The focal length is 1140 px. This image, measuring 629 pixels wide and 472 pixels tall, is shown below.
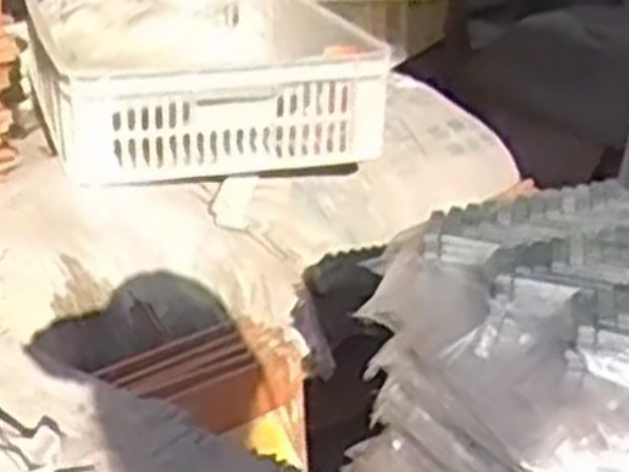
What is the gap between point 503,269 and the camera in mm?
898

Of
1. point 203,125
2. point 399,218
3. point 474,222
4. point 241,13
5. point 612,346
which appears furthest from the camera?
point 241,13

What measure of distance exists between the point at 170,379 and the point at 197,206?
0.225m

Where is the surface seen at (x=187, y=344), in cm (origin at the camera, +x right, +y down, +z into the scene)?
(-12.6, 10.8, 112.5)

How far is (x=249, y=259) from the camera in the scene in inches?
48.40

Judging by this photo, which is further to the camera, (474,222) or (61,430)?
(474,222)

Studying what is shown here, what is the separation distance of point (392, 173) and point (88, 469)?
825 millimetres

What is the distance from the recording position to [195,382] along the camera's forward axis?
1.114 m

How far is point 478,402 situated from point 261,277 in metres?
0.395

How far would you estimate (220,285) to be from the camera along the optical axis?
1.183 meters

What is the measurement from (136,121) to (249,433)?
360 mm

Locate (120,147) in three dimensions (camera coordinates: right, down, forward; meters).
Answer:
(-0.211, -0.096, 1.230)

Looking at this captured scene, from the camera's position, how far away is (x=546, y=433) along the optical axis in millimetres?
846

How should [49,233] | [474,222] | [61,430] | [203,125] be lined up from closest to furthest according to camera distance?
[61,430]
[474,222]
[49,233]
[203,125]

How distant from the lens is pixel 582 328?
82.9 cm

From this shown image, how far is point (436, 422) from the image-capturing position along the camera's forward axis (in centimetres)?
95.1

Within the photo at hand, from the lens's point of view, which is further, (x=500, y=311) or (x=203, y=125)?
(x=203, y=125)

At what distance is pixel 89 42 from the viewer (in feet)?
5.087

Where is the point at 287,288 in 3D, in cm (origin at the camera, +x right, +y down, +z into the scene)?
(-3.0, 5.8, 125.2)

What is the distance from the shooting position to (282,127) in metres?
1.268

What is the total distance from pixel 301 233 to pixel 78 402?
561 mm

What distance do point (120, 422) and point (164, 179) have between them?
1.829 feet

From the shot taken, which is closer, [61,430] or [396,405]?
[61,430]
